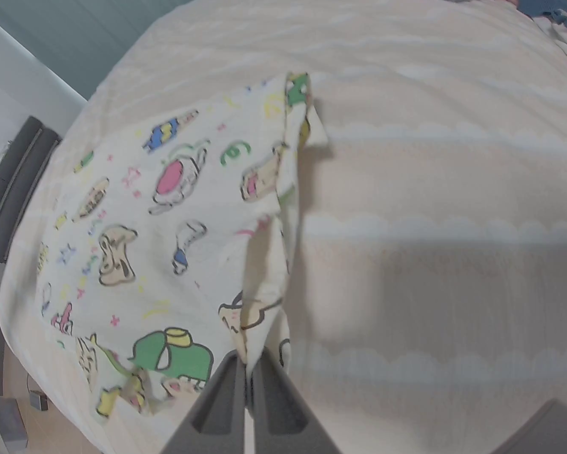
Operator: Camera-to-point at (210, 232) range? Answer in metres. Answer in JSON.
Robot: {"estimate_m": 0.111}
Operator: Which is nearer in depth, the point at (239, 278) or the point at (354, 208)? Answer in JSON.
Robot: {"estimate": "point at (239, 278)"}
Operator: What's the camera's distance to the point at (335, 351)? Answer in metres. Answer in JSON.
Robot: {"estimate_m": 0.106}
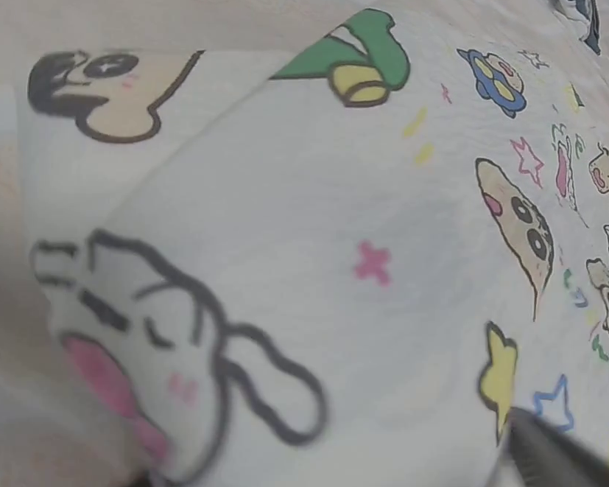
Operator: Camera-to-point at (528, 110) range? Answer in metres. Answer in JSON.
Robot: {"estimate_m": 0.161}
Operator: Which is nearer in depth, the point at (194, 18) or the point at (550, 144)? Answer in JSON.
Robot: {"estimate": "point at (194, 18)"}
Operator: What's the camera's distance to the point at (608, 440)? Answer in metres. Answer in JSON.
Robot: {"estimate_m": 0.094}
